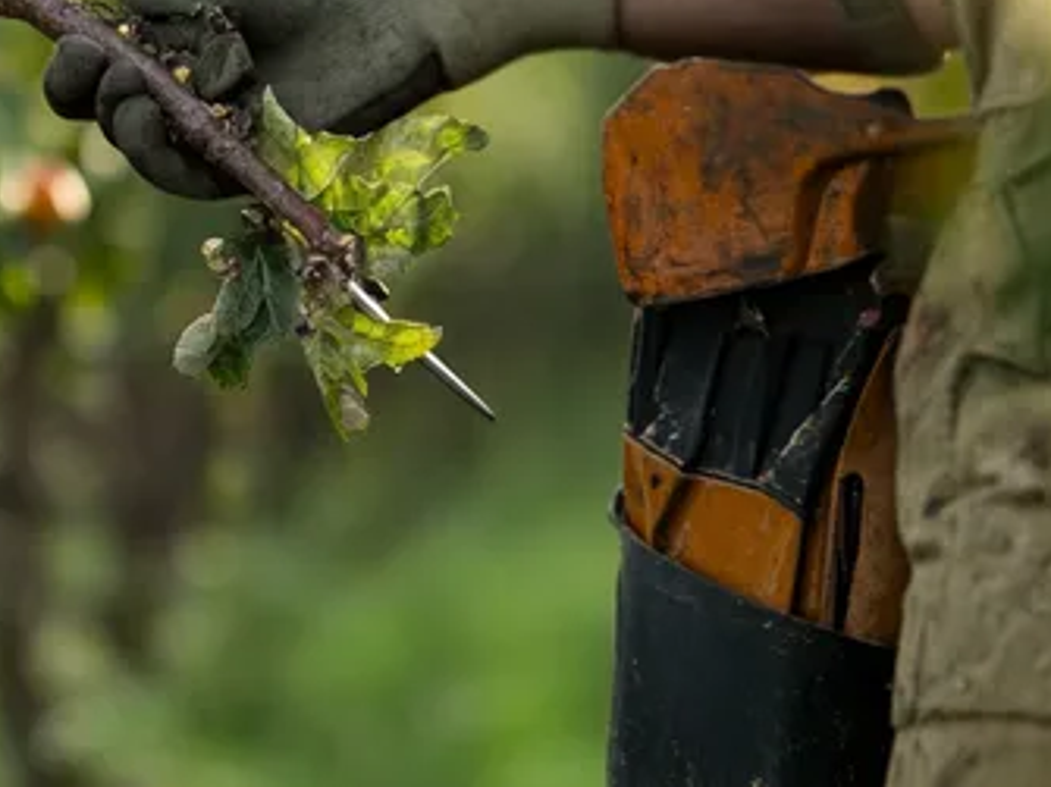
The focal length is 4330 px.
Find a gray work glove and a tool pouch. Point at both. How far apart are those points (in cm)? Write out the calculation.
Gray work glove: at (359, 17), depth ≈ 163.5 cm
Tool pouch: at (760, 421), depth ≈ 143.5 cm
Difference across the image ≈ 17.4 cm
Depth difference = 163.5 - 143.5 = 20.0 cm
Total distance = √(difference across the image² + depth difference²) = √(17.4² + 20.0²) = 26.5 cm
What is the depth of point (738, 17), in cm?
167.7
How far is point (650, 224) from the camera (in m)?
1.477
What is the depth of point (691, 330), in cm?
146.9
